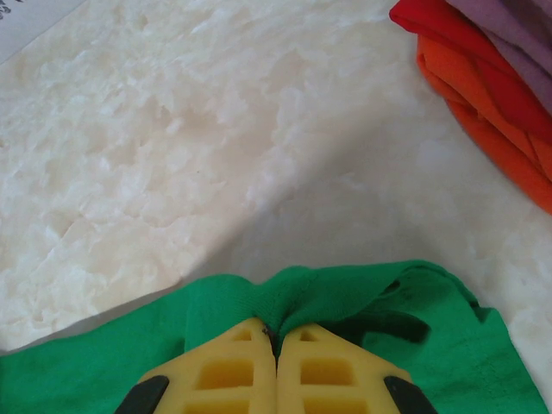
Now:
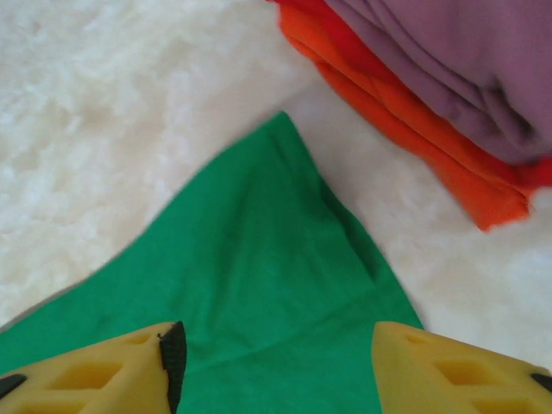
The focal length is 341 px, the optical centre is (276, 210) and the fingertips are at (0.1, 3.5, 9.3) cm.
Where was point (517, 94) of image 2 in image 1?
out of view
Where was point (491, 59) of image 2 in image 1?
out of view
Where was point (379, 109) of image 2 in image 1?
[529, 167]
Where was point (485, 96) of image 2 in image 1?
out of view
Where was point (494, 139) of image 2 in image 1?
out of view
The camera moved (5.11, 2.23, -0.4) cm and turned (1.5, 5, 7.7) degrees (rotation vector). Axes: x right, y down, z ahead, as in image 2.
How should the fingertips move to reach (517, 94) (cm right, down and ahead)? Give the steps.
Same point in image 1: out of view, so can't triangulate
Estimated depth ≈ 10.0 cm
Right of the camera ≈ 7.2 cm
Down from the camera ≈ -3.5 cm
From the fingertips = (right, down, depth) − fingertips = (7.2, -3.5, 10.0) − (0.1, 3.5, 9.3) = (7.1, -7.0, 0.7) cm
Between the fingers? no
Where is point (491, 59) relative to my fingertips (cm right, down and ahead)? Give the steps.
Same point in image 1: out of view, so can't triangulate
Estimated depth ≈ 10.5 cm
Right of the camera = (x − centre x) × depth ÷ focal length = (491 − 276) × 10.5 ÷ 341 = 6.6 cm
Down from the camera = (y − centre y) × depth ÷ focal length = (59 − 210) × 10.5 ÷ 341 = -4.6 cm
From the fingertips = (right, down, depth) − fingertips = (6.6, -4.6, 10.5) − (0.1, 3.5, 9.3) = (6.5, -8.1, 1.2) cm
Between the fingers? no
